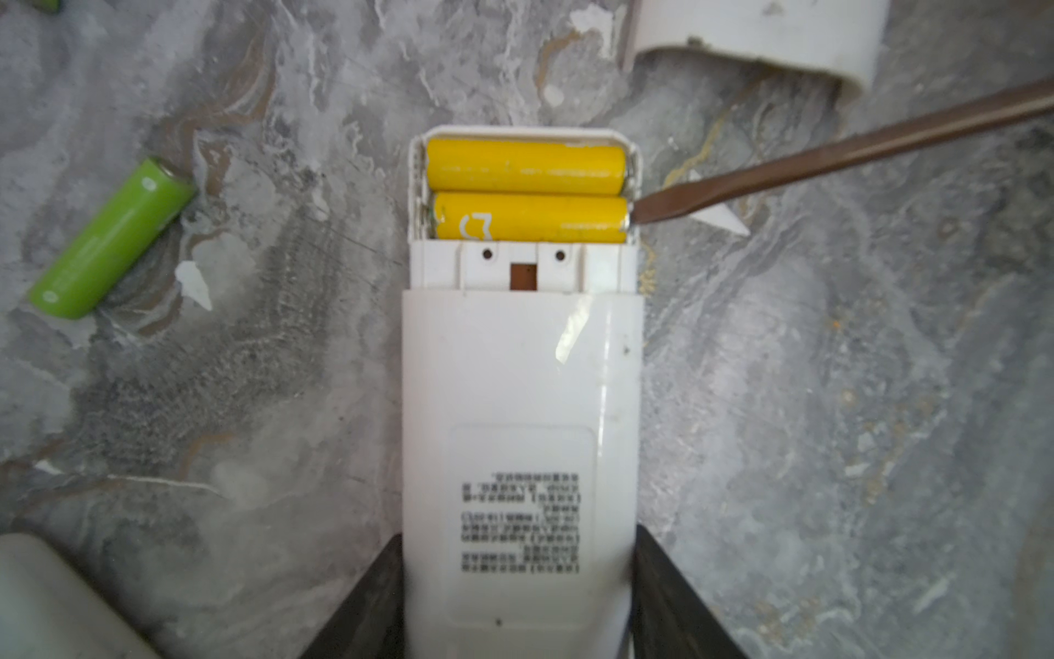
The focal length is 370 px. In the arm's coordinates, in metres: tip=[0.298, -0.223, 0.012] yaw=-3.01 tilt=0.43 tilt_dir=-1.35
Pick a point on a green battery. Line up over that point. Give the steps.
Green battery: at (111, 239)
Spot straight below the gripper: (512, 553)
Gap right in the picture ≈ -0.093 m
Gap up in the picture ≈ 0.073 m
Picture right, in the arm's axes = (cos(yaw), sin(yaw)) = (cos(-3.01), sin(-3.01)) = (-0.991, -0.131)
Picture up, in the arm's axes = (-sin(yaw), cos(yaw)) = (0.131, -0.991)
Move = gap right × picture right + gap up × picture up = -0.093 × (-0.991, -0.131) + 0.073 × (0.131, -0.991) = (0.102, -0.060) m
Goal = tip + move = (0.298, -0.223) + (0.102, -0.060) = (0.400, -0.283) m
Length of the move = √(0.102² + (-0.060)²) = 0.118 m
Lined up to begin with (within 0.02 m)? 0.118 ≥ 0.02, so no
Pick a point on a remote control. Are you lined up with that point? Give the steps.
Remote control: at (519, 400)
Spot straight below the gripper: (512, 553)
Gap right in the picture ≈ 0.002 m
Gap up in the picture ≈ 0.039 m
Picture right, in the arm's axes = (cos(yaw), sin(yaw)) = (cos(-3.01), sin(-3.01)) = (-0.991, -0.131)
Picture up, in the arm's axes = (-sin(yaw), cos(yaw)) = (0.131, -0.991)
Move = gap right × picture right + gap up × picture up = 0.002 × (-0.991, -0.131) + 0.039 × (0.131, -0.991) = (0.003, -0.039) m
Goal = tip + move = (0.298, -0.223) + (0.003, -0.039) = (0.301, -0.262) m
Length of the move = √(0.003² + (-0.039)²) = 0.039 m
Lined up (within 0.02 m)? 0.039 ≥ 0.02, so no
